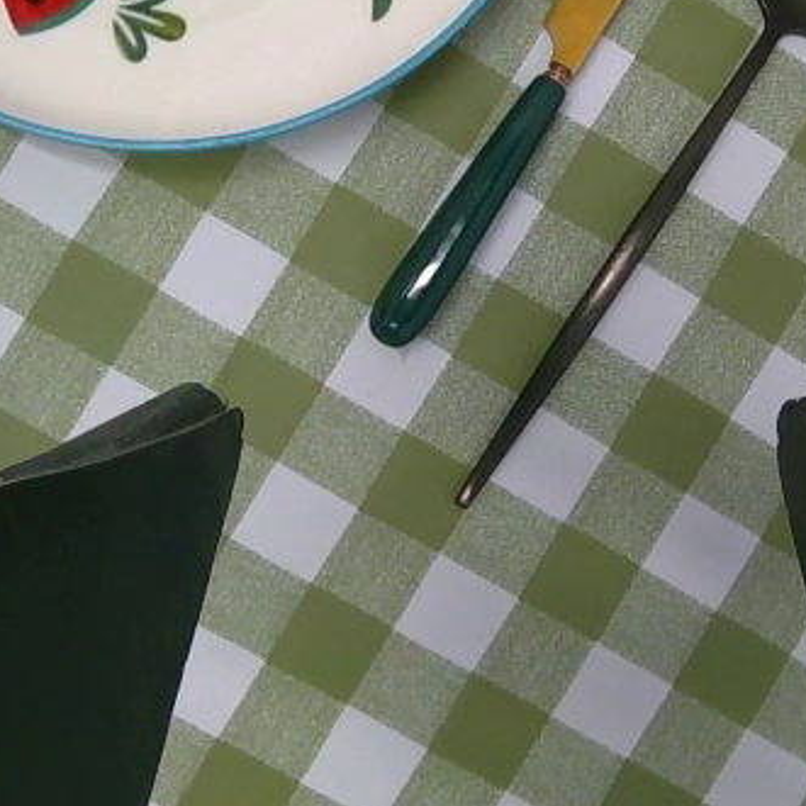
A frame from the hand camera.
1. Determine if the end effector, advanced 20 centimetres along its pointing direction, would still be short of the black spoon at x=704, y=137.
no
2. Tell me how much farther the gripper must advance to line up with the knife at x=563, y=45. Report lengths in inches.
about 5.2 inches
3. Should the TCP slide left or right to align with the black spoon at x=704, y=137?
right
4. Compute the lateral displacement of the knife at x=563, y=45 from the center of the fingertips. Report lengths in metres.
right by 0.014 metres
